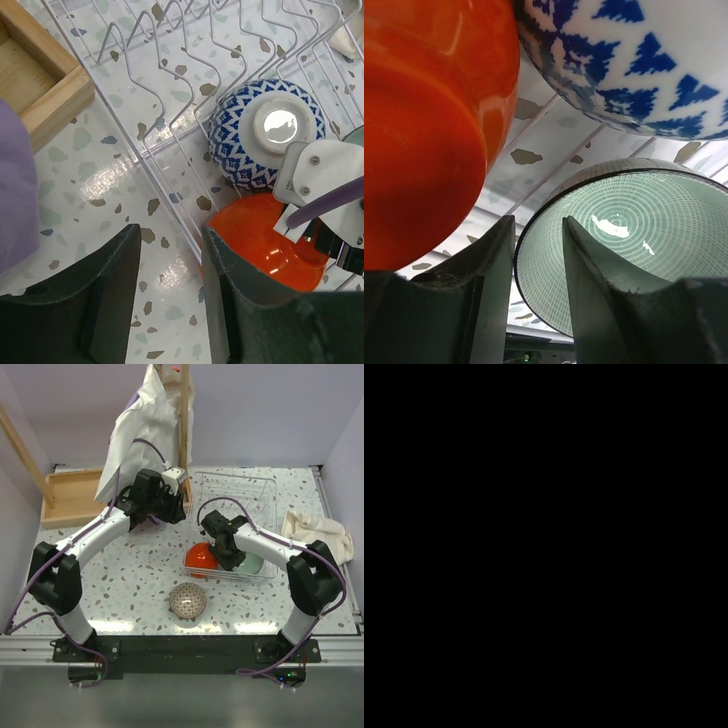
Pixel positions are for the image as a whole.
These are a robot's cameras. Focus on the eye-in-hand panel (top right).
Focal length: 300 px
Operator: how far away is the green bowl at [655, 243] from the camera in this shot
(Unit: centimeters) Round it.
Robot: Maybe 18 cm.
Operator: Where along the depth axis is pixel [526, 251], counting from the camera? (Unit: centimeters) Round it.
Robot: Around 15 cm.
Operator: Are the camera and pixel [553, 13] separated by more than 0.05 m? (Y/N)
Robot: Y
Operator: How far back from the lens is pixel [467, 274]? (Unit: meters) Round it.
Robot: Somewhere near 0.08 m.
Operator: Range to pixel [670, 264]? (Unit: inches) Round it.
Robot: Around 7 in.
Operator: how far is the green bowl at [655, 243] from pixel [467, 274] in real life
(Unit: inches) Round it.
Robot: My estimate is 5 in.
